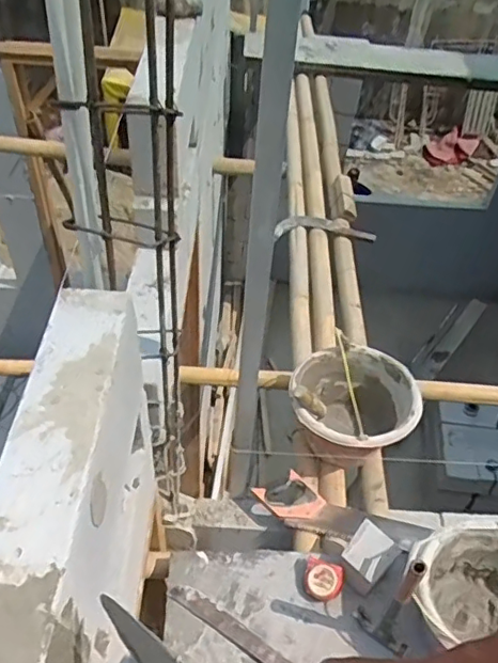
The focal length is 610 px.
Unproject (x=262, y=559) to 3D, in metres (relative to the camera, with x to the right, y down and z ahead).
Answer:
(0.028, 0.483, 1.258)

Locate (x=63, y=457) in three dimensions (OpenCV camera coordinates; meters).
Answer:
(-0.202, 0.137, 0.655)

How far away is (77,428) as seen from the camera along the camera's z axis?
68.2 cm

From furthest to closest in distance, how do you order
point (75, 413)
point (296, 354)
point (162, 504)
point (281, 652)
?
point (296, 354), point (162, 504), point (281, 652), point (75, 413)

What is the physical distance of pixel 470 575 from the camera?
120.4 centimetres

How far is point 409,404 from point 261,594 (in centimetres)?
55.6

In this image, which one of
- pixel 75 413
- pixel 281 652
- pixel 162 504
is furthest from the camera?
pixel 162 504

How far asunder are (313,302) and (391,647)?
3.693 ft

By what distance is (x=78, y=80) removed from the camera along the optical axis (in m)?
0.709

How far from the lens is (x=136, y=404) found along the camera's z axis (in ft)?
3.225

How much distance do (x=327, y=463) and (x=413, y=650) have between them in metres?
0.484

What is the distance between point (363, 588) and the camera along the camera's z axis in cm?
120.9

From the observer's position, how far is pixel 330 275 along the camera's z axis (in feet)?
6.928

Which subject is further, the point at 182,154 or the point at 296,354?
the point at 296,354

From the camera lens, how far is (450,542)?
1.154 m

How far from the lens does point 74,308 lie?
821 millimetres

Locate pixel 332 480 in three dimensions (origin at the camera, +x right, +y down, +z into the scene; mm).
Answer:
(205, 366, 1467)

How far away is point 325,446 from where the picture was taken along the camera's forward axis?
143.2cm

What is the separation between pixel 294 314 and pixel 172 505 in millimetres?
805

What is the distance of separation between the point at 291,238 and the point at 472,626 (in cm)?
142.8

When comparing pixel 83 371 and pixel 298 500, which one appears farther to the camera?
pixel 298 500

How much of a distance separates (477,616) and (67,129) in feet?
3.683
